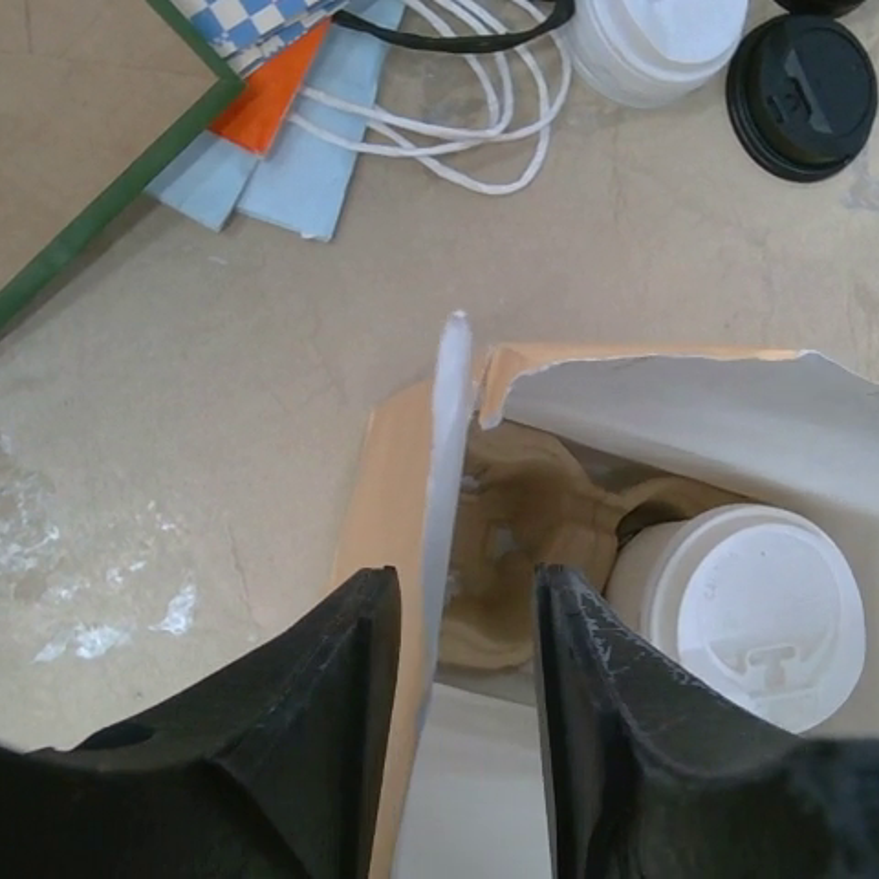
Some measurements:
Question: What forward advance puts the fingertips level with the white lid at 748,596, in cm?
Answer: about 6.2 cm

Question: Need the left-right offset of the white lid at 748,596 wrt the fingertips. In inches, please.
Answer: right by 3.5 in

